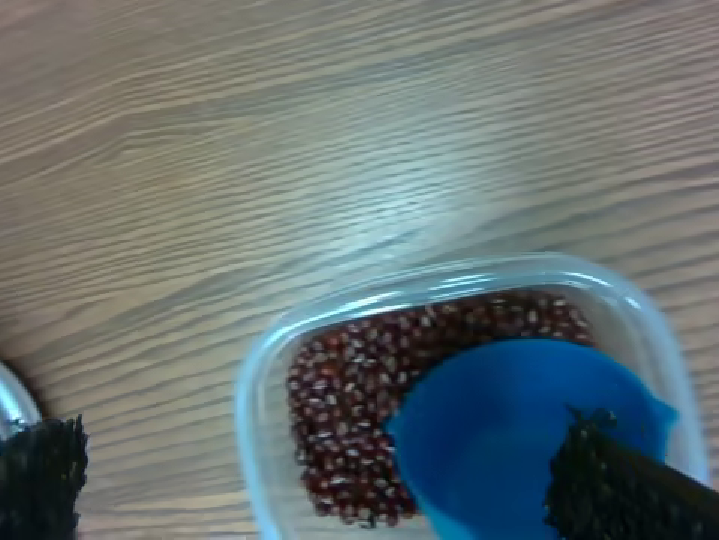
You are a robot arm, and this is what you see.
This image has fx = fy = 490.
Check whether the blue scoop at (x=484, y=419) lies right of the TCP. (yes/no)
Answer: Yes.
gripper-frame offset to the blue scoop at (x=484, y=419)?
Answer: 57 mm to the right; 50 mm down; 64 mm forward.
